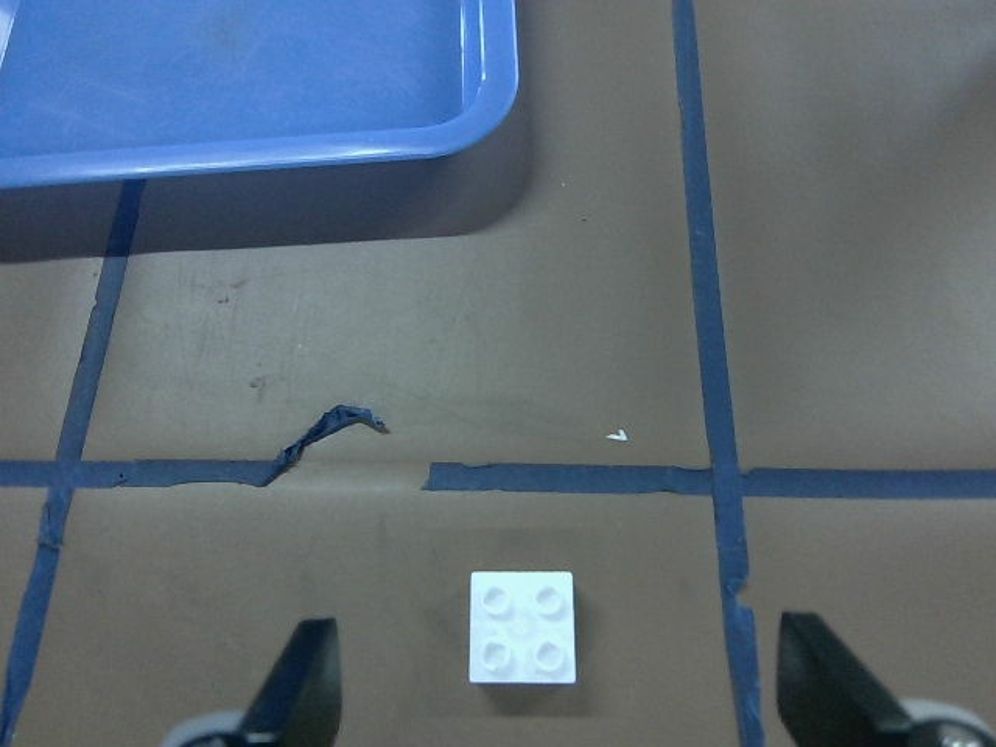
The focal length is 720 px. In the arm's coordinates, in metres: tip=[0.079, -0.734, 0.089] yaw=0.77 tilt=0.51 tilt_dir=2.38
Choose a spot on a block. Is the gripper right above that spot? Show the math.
Block: at (520, 610)
Spot straight below the gripper: (548, 645)
Error right in the picture ≈ -0.008 m
Error up in the picture ≈ 0.010 m
Picture right, in the arm's axes = (cos(yaw), sin(yaw)) = (cos(0.77), sin(0.77)) = (0.718, 0.696)
Picture up, in the arm's axes = (-sin(yaw), cos(yaw)) = (-0.696, 0.718)
Move = error right × picture right + error up × picture up = -0.008 × (0.718, 0.696) + 0.010 × (-0.696, 0.718) = (-0.013, 0.002) m
Goal = tip + move = (0.079, -0.734) + (-0.013, 0.002) = (0.066, -0.732) m
Distance to move = √((-0.013)² + 0.002²) = 0.013 m
Lined up (within 0.02 m)? 0.013 < 0.02, so yes
